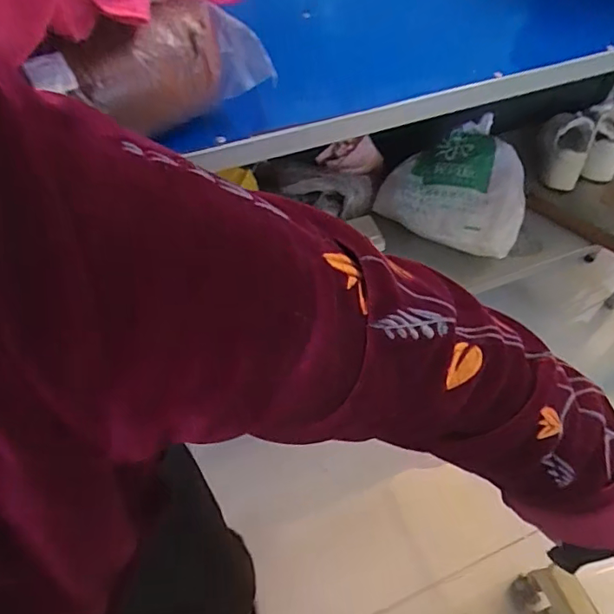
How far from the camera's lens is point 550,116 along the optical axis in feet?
4.23

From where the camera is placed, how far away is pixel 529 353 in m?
0.26

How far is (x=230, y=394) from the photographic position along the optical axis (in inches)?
6.81

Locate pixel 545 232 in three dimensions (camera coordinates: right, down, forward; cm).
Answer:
(53.7, -16.7, 112.5)

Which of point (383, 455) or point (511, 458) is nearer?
point (511, 458)

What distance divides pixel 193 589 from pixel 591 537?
44.4 centimetres

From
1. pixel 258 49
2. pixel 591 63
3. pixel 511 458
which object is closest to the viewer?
pixel 511 458

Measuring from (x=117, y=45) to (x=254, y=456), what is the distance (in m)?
1.02

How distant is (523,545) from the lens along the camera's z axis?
1104 mm

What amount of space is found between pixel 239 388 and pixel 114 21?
1.201 feet

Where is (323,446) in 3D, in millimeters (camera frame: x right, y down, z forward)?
(41, 353, 1266)

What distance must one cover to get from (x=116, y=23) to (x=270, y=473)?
3.515ft

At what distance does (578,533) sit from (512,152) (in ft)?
2.72

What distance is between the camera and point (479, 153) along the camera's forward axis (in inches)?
39.08

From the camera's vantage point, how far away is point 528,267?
1.06m

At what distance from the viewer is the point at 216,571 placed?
22.13 inches

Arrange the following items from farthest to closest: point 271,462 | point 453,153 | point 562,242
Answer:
point 271,462 → point 562,242 → point 453,153

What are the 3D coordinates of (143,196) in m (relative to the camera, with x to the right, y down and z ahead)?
(-0.045, -0.030, 0.136)

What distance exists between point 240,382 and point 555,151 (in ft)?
3.99

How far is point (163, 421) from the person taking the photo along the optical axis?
6.42 inches

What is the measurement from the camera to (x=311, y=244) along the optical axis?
17.4 cm

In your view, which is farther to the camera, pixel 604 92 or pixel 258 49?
pixel 604 92

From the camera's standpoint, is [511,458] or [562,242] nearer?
[511,458]
